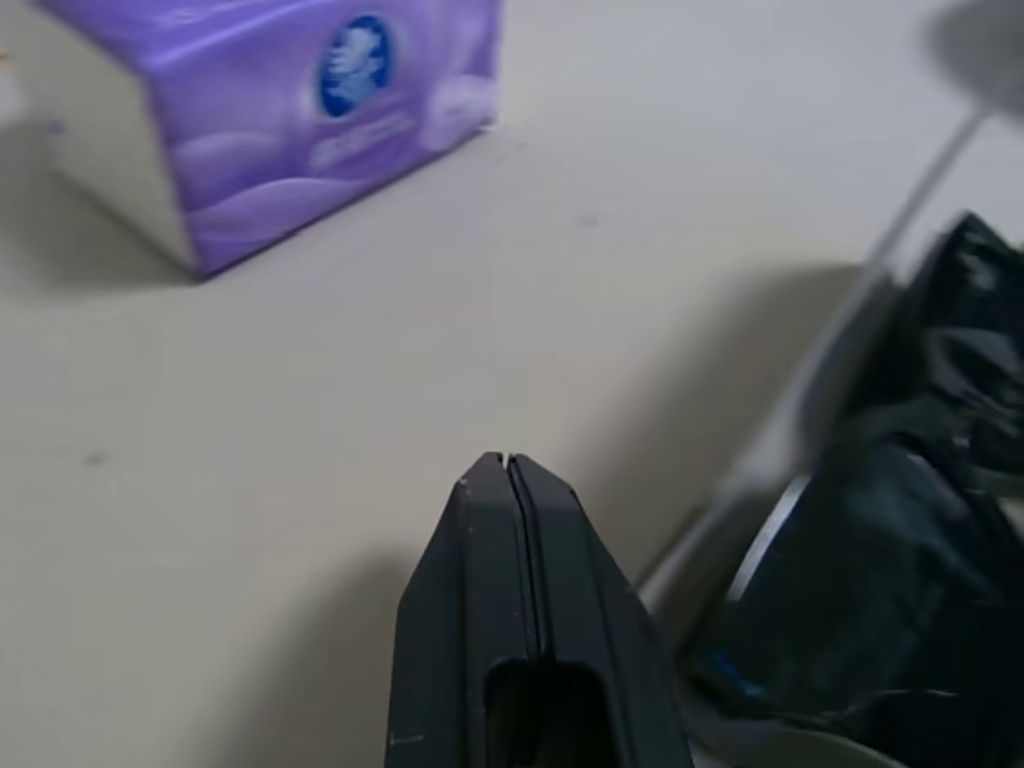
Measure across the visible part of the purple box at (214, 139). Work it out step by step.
Real size ~ 13.4 cm
Edges: (48, 139), (469, 139)
Size in pixels = 469 - 48 = 421 px
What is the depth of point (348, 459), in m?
0.166
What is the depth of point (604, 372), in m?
0.182
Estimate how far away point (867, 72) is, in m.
0.283
